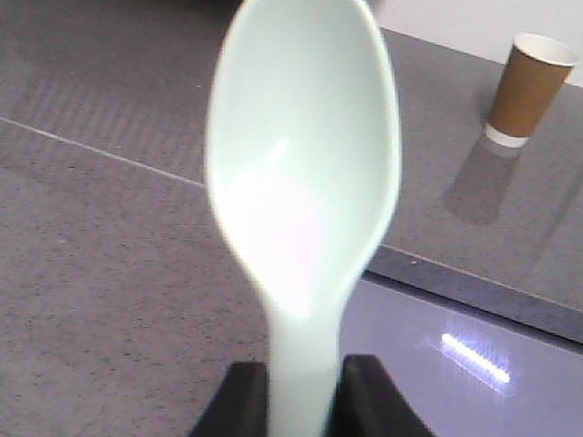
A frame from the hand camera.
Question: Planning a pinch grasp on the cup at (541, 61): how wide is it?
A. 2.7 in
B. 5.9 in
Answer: A

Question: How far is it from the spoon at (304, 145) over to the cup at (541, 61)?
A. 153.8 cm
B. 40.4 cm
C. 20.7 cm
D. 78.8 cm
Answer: D

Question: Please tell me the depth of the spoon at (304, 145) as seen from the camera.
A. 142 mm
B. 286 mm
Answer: A

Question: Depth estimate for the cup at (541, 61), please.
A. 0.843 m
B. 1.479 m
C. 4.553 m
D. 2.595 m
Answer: A

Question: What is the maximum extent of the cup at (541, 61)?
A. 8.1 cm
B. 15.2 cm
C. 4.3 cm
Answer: B

